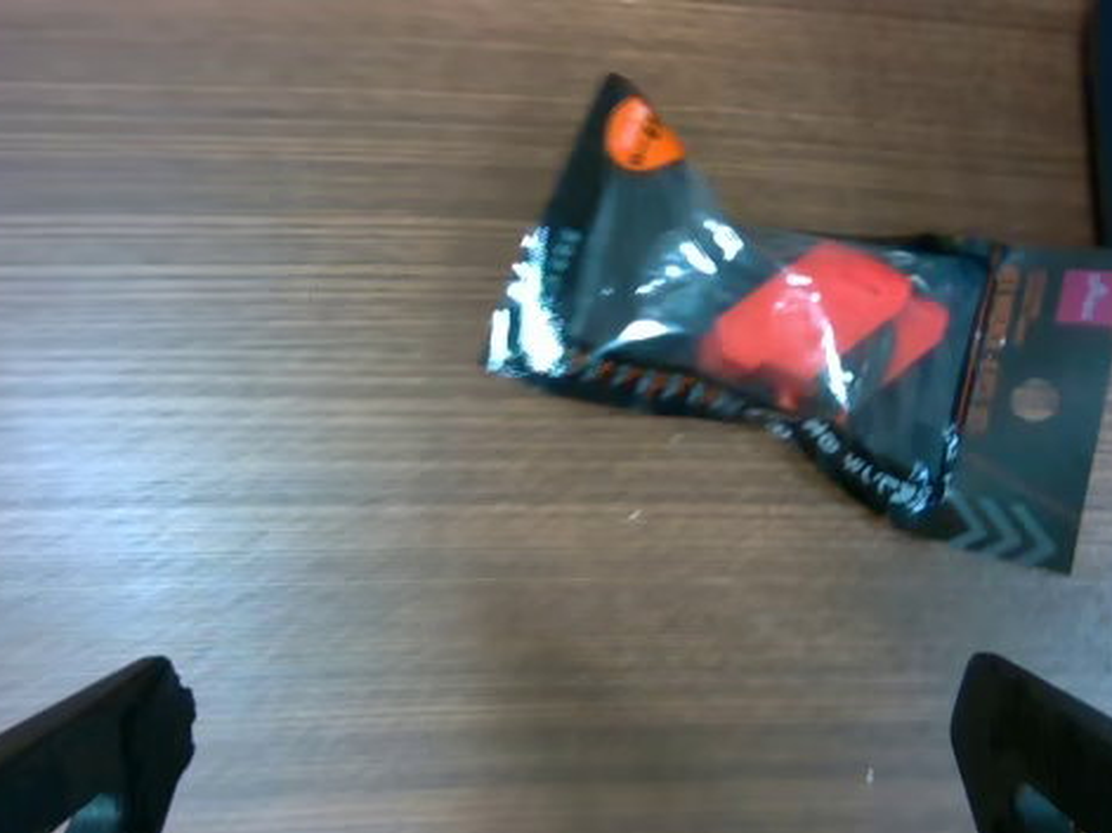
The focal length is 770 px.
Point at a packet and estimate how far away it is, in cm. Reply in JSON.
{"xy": [910, 352], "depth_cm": 18.6}
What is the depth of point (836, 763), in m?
0.183
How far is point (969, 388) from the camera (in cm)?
18.8
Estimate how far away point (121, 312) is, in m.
0.189
